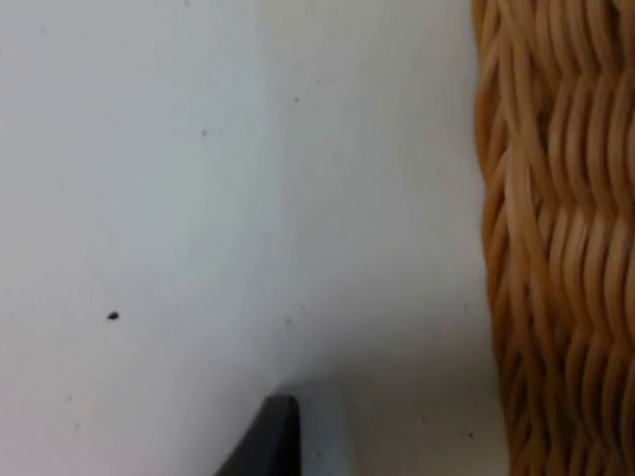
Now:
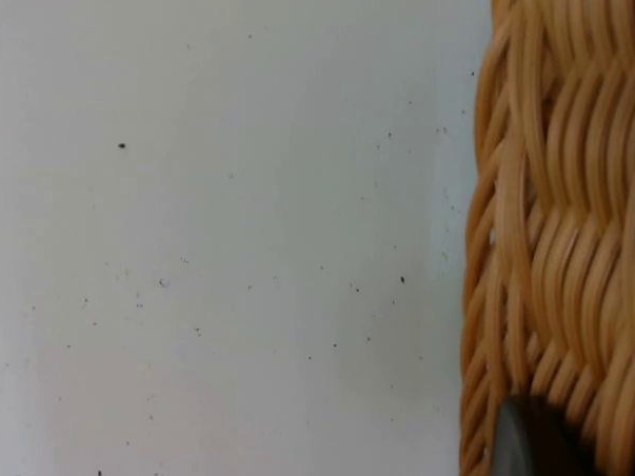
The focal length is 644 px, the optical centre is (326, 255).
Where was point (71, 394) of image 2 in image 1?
out of view
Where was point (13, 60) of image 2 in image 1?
out of view
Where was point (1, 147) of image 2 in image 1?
out of view
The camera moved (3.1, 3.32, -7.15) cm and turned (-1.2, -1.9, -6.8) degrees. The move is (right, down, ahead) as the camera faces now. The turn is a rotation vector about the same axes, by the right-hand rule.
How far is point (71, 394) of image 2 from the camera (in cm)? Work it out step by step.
Match in image 1: out of view, so can't triangulate
Estimated depth ≈ 19.7 cm
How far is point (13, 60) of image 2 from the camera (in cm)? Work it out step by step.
Match in image 1: out of view, so can't triangulate
Estimated depth ≈ 17.0 cm
